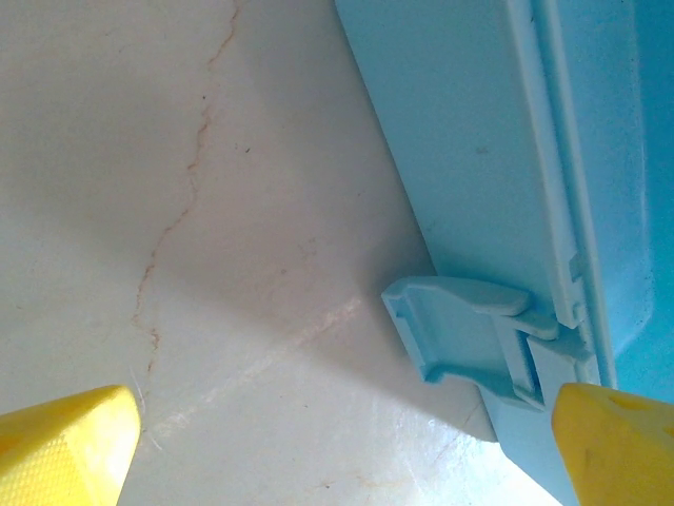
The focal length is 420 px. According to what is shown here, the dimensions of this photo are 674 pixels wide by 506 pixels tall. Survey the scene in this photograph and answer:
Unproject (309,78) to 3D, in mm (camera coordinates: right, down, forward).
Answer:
(-9, -52, 125)

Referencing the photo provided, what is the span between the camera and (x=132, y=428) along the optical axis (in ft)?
0.31

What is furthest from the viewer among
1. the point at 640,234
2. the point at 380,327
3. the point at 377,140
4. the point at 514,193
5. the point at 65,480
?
the point at 640,234

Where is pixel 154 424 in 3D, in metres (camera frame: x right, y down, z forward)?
(-0.058, 0.054, 0.129)

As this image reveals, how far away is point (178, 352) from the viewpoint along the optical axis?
12.7cm

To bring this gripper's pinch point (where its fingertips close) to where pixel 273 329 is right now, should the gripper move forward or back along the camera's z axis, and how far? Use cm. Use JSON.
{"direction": "forward", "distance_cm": 4.7}

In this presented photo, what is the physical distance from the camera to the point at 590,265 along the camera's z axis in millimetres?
91

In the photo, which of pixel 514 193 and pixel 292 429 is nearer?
pixel 514 193

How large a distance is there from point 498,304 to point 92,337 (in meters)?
0.11

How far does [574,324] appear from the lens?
9.8 centimetres

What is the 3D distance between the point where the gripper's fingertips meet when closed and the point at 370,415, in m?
0.09

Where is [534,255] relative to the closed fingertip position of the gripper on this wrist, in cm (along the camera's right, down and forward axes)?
(4.5, -3.4, 0.5)

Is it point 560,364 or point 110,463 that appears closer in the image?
point 110,463

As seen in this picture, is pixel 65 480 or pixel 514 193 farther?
pixel 514 193

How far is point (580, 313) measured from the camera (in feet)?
0.32

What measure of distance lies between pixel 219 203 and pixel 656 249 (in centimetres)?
23.8

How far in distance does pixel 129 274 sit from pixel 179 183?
2.9cm

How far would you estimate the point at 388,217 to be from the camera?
15.1 centimetres

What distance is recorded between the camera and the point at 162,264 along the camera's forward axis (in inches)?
4.66

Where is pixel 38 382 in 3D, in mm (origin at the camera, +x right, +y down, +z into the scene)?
(-81, 35, 111)

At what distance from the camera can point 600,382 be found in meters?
0.10

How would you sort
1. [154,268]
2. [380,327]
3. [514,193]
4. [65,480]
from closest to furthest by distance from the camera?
[65,480] < [514,193] < [154,268] < [380,327]

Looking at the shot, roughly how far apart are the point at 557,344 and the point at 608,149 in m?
0.14

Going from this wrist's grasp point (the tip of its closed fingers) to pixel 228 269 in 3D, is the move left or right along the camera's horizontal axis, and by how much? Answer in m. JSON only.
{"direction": "left", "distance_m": 0.035}

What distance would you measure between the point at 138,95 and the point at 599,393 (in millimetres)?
127

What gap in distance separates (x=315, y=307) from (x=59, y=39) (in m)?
0.10

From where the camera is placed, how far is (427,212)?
0.14 metres
